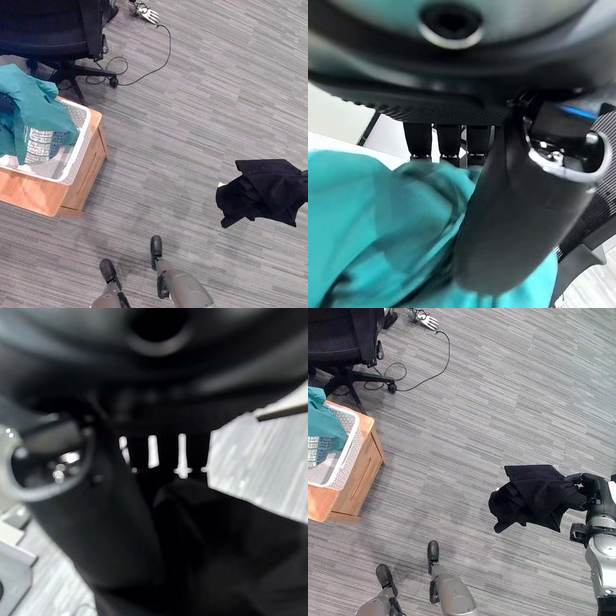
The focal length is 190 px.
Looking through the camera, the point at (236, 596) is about 97 millimeters away.
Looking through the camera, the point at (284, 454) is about 991 millimeters away.
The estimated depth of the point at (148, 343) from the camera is 46 millimeters.
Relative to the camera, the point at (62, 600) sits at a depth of 1544 millimeters.
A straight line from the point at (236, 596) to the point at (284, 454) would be 1113 millimeters long.
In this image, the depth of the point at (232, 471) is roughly 1189 millimeters.
